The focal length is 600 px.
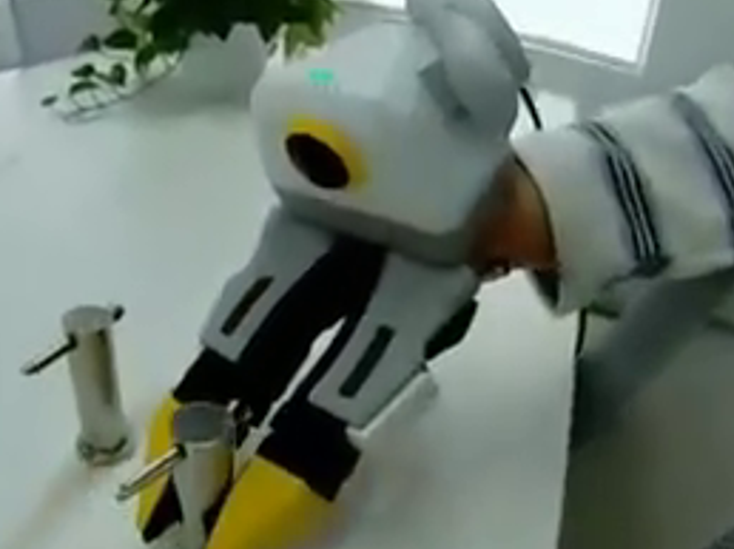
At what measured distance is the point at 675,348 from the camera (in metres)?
0.308

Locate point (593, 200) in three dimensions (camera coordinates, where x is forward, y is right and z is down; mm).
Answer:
(225, 88, -31)

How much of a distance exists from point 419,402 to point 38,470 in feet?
0.603

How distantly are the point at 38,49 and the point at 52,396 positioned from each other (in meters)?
1.321

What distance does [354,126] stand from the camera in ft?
0.526

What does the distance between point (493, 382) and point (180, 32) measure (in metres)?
0.726

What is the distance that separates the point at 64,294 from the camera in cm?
33.7

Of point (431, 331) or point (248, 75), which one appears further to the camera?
point (248, 75)

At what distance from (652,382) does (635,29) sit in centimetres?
224.4

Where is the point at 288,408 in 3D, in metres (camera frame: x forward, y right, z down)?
(0.184, -0.024, 0.041)

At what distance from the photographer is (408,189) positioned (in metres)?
0.170

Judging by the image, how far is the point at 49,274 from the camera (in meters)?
0.357

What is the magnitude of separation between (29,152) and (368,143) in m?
0.577

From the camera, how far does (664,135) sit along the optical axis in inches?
9.10

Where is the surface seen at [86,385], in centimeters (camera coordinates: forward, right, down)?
(20.8, -10.6, 4.0)

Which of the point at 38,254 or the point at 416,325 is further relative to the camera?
the point at 38,254

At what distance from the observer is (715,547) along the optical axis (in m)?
0.196

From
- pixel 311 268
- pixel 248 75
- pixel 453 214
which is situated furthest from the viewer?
pixel 248 75

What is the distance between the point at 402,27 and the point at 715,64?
7.838 feet

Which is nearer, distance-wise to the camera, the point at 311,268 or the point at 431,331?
the point at 431,331

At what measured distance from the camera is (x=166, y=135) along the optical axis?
2.263 ft

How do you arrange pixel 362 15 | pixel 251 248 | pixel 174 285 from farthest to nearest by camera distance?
pixel 362 15 > pixel 251 248 > pixel 174 285

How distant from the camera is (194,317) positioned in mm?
335
